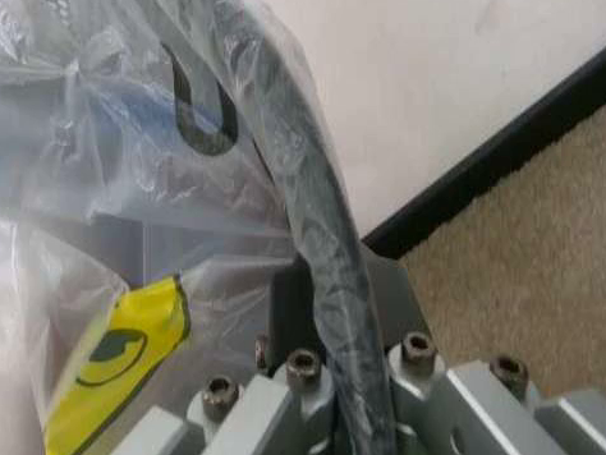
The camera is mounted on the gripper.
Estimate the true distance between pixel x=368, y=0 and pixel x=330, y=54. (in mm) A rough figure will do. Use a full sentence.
The straight-line distance between pixel x=368, y=0 and pixel x=330, y=54 is 46 mm.

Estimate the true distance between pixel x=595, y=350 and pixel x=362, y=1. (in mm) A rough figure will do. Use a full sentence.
The straight-line distance between pixel x=595, y=350 and pixel x=362, y=1 is 304 mm.

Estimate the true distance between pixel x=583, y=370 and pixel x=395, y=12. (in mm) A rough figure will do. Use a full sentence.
The straight-line distance between pixel x=583, y=370 and pixel x=395, y=12 is 285 mm.

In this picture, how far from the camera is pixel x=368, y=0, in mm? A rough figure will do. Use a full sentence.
In this image, the depth of pixel x=368, y=0 is roughly 364 mm.

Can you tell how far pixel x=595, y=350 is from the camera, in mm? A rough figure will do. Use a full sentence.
Pixel x=595, y=350 lies at roughly 370 mm from the camera.

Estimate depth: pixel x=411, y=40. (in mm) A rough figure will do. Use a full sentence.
The range from the camera to pixel x=411, y=40 is 390 mm.

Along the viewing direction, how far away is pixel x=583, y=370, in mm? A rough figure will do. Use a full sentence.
Seen from the camera, pixel x=583, y=370 lies at a depth of 368 mm.

